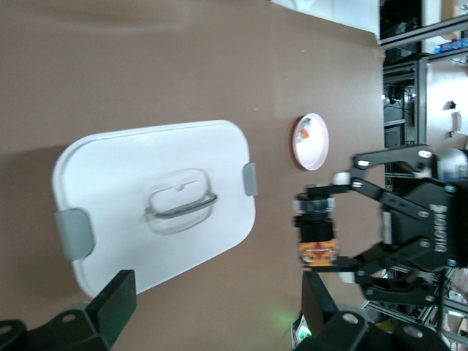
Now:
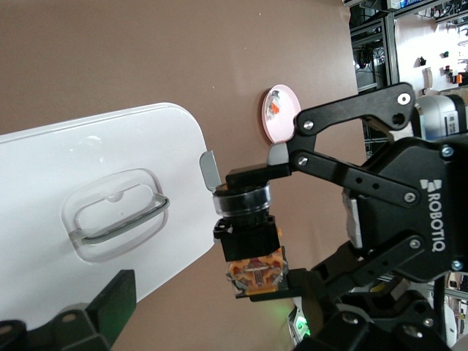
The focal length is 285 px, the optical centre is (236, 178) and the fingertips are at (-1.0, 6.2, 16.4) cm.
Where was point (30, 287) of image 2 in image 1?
[115, 244]
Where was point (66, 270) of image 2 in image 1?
[139, 237]
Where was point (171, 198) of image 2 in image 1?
[219, 195]
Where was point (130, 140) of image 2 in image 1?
[194, 146]
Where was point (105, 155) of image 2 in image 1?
[176, 155]
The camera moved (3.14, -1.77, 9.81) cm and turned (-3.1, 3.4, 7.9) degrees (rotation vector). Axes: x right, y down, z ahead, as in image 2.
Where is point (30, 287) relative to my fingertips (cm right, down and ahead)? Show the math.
Same point in image 1: (115, 244)
Lens distortion: small
Corrected for the turn = (115, 244) rotated by (3.1, -3.4, -7.9) degrees = (106, 247)
Shift in x = 106 - 30 = 76 px
Pixels from centre = 106 - 236 = -130 px
Depth = (focal length × move right - pixels from centre × move ahead) / shift = (285 × 3.14 - (-130) × 9.81) / 76 = (894.9 - (-1275.3)) / 76 = 2170.2 / 76 = 28.6 cm
Right of the camera ≈ -20.9 cm
Down from the camera ≈ 11.1 cm
Offset = (right, down, depth) - fingertips = (-20.9, 11.1, 28.6) - (-1.0, 6.2, 16.4) = (-19.9, 4.9, 12.2) cm
Between the fingers? no
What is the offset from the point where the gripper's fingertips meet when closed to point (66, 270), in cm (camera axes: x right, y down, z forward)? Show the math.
Same point in image 1: (139, 237)
Lens distortion: small
Corrected for the turn = (139, 237) rotated by (3.1, -3.4, -7.9) degrees = (129, 236)
Shift in x = 129 - 66 = 63 px
Pixels from centre = 129 - 236 = -107 px
Depth = (focal length × move right - pixels from centre × move ahead) / shift = (285 × 3.14 - (-107) × 9.81) / 63 = (894.9 - (-1049.67)) / 63 = 1944.57 / 63 = 30.9 cm
Right of the camera ≈ -18.8 cm
Down from the camera ≈ 10.1 cm
Offset = (right, down, depth) - fingertips = (-18.8, 10.1, 30.9) - (-1.0, 6.2, 16.4) = (-17.8, 3.9, 14.5) cm
Between the fingers? no
